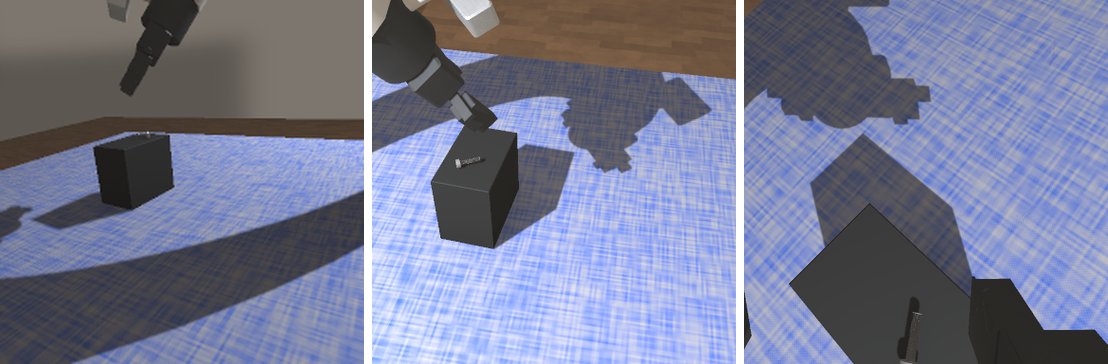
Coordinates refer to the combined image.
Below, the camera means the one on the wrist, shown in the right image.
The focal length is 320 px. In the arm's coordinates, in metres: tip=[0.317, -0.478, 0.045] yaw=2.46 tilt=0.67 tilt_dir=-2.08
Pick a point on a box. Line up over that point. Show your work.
Box: at (881, 306)
Where the gripper would land if lowered straight down: (889, 308)
Gap right in the picture ≈ -0.005 m
Gap up in the picture ≈ 0.001 m
Picture right, in the arm's axes = (cos(yaw), sin(yaw)) = (cos(2.46), sin(2.46)) = (-0.777, 0.630)
Picture up, in the arm's axes = (-sin(yaw), cos(yaw)) = (-0.630, -0.777)
Move = gap right × picture right + gap up × picture up = -0.005 × (-0.777, 0.630) + 0.001 × (-0.630, -0.777) = (0.003, -0.004) m
Target = tip + move = (0.317, -0.478) + (0.003, -0.004) = (0.320, -0.482) m
Length of the move = √(0.003² + (-0.004)²) = 0.005 m
Lined up to begin with (within 0.02 m)? 0.005 < 0.02, so yes
